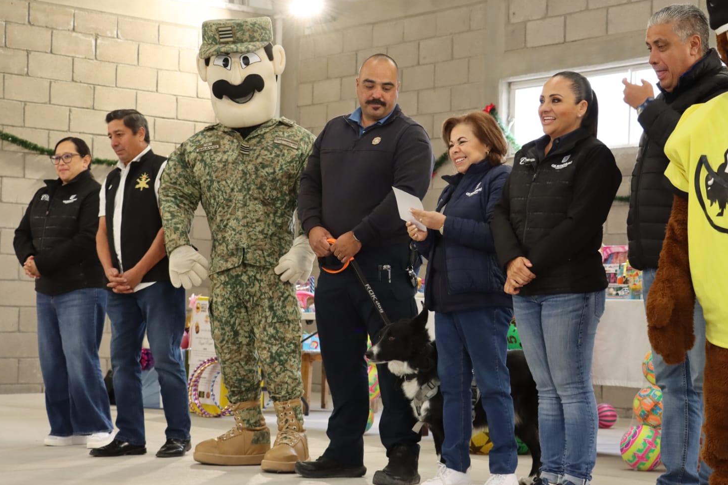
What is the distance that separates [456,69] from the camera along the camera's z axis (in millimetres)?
7818

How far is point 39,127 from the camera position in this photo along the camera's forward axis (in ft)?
26.0

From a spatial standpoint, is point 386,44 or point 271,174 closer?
point 271,174

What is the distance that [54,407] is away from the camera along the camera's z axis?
4.68 meters

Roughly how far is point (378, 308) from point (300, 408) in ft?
2.04

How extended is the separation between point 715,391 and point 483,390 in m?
1.34

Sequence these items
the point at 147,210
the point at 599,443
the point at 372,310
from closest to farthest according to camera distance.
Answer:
the point at 372,310, the point at 147,210, the point at 599,443

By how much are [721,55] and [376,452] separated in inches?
123

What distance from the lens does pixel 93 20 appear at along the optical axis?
8153 millimetres

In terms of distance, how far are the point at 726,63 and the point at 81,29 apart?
6960mm

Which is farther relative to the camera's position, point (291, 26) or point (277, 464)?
point (291, 26)

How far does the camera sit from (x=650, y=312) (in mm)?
2195

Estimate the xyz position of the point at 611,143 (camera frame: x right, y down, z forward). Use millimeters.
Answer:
(1815, -724, 6996)

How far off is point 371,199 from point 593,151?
0.97m

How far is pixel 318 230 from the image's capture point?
11.9ft

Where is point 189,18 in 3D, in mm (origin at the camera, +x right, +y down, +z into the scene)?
(-1587, -2034, 8615)

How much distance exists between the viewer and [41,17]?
26.0ft

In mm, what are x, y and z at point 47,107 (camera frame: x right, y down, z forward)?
(-2662, -1139, 7961)

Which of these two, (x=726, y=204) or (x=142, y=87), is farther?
(x=142, y=87)

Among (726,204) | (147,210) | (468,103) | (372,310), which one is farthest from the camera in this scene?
(468,103)

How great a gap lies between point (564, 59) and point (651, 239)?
456 cm

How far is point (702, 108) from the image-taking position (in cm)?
216

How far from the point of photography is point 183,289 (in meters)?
4.33
